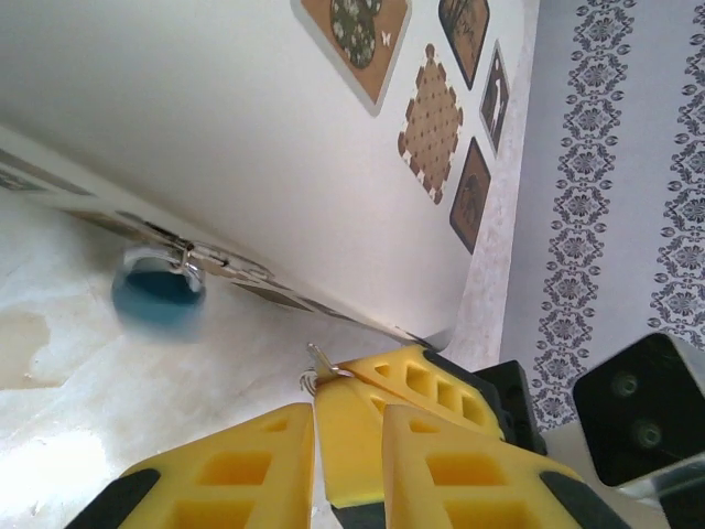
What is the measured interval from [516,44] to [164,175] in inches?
7.91

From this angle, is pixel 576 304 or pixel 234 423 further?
pixel 576 304

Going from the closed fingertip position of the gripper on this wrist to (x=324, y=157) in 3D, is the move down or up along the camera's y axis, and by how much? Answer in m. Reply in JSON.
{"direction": "up", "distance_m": 0.060}

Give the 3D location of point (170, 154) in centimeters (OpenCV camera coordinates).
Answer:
(-2.8, -1.8, 6.8)

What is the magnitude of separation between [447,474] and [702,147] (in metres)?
0.656

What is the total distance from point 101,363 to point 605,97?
678 mm

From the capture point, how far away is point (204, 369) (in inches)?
7.29

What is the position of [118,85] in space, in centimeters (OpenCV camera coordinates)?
(-3.2, -2.6, 6.0)

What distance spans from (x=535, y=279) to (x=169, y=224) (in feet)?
2.124

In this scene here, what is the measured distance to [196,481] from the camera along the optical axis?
63 mm

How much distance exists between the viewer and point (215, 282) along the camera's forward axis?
184 mm

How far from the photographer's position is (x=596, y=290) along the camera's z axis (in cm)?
60.2

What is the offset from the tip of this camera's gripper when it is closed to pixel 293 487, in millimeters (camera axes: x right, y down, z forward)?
(-8, -3, -32)

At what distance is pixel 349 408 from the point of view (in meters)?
0.128

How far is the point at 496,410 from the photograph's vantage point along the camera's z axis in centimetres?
16.2

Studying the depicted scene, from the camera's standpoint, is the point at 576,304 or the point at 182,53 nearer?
the point at 182,53

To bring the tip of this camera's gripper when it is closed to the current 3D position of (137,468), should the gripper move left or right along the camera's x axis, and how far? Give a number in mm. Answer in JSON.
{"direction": "left", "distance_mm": 32}

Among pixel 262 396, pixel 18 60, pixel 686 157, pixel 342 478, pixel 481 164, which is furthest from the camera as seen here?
pixel 686 157

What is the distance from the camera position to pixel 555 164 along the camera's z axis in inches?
24.60

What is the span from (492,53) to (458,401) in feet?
0.467

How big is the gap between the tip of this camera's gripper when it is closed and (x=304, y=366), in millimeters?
152

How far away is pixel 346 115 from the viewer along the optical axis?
10.4cm

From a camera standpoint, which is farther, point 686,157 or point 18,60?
point 686,157

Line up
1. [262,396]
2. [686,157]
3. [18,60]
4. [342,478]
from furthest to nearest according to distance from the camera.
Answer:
[686,157]
[262,396]
[342,478]
[18,60]

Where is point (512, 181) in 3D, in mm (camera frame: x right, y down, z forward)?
(217, -113, 560)

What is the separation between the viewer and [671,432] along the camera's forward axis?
0.415 ft

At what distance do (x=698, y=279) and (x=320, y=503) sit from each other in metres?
0.551
